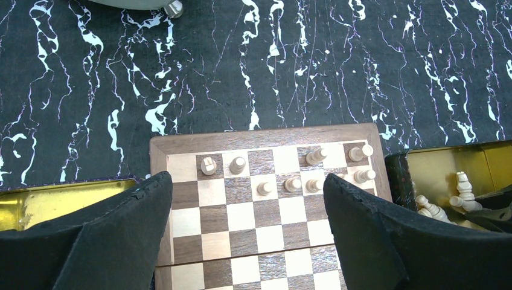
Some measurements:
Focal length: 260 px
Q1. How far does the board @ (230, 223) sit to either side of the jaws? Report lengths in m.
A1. 0.021 m left

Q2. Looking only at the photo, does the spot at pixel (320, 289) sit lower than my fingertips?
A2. yes

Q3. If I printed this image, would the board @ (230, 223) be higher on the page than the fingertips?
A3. no

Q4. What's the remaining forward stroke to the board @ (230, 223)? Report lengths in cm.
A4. 4.1 cm

